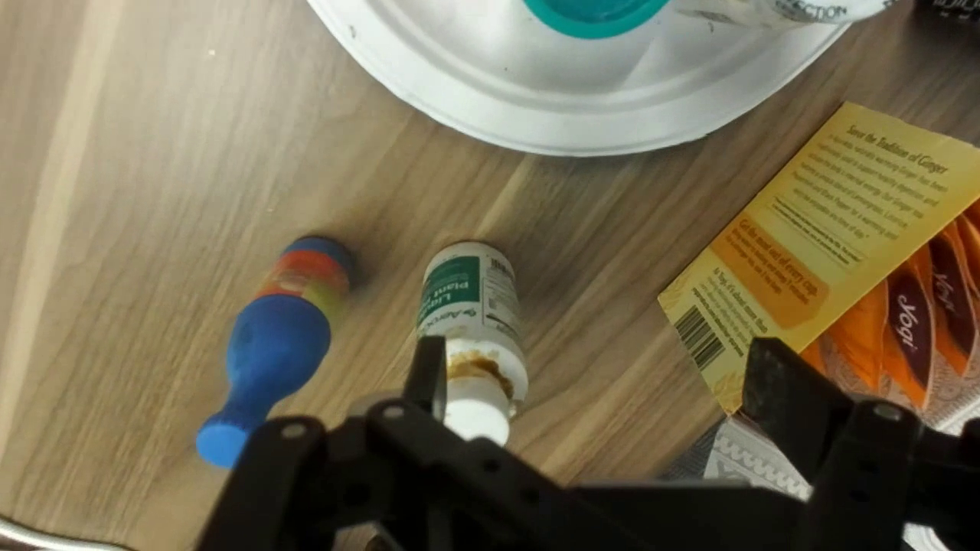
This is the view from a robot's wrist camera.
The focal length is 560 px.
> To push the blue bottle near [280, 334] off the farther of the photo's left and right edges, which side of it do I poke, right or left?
Left.
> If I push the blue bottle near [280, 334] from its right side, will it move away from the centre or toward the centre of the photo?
Away from the centre.
